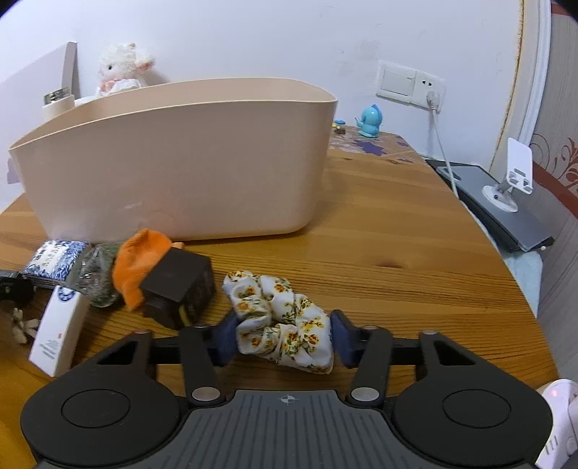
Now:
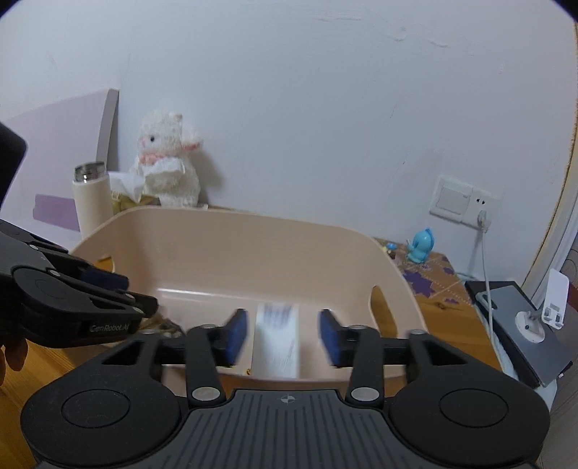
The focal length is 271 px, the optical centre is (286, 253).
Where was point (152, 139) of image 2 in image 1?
[110, 67]
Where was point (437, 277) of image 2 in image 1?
[390, 146]
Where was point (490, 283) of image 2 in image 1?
[451, 163]
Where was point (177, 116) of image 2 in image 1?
[130, 45]
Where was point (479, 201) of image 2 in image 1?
[426, 83]
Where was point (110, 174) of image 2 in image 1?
[75, 101]
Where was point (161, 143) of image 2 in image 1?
[118, 68]
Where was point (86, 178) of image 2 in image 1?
[53, 99]
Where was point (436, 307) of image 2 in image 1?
[388, 162]
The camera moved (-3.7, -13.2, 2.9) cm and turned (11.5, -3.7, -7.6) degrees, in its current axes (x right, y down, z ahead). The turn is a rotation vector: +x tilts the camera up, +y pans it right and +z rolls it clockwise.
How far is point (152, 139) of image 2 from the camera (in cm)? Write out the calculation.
In image 1: (110, 67)
Lens distortion: too large to triangulate
Depth: about 44.8 cm
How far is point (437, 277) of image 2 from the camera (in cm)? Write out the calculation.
In image 1: (390, 146)
Lens distortion: too large to triangulate
Depth: about 47.5 cm
